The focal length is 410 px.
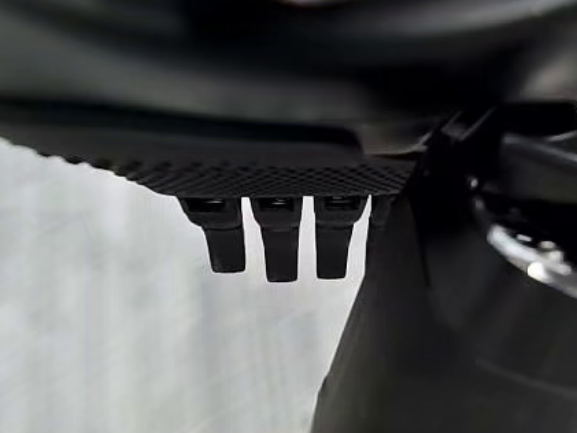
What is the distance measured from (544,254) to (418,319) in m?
0.020

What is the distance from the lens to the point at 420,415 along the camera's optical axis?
0.217ft

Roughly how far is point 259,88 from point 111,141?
2.7 cm

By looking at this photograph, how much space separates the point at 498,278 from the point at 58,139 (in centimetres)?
6.9

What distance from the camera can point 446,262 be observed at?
2.34 inches

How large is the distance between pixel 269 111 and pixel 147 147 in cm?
2.2

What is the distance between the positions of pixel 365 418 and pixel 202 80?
6.4 centimetres

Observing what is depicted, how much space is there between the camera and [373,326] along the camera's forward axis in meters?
0.072

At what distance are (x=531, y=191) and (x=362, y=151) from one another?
1.04 inches

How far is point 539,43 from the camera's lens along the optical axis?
4.9 cm

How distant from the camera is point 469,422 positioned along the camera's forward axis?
0.061 meters

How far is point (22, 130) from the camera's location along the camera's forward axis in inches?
2.71

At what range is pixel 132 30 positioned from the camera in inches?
2.09

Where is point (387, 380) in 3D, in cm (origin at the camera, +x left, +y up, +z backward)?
(-1.7, -2.8, -6.9)

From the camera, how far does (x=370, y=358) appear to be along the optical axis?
0.073 meters

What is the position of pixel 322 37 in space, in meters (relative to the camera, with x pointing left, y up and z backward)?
(-0.004, 0.021, -0.050)

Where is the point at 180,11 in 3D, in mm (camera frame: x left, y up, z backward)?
(12, 23, -50)

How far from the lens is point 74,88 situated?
61 millimetres
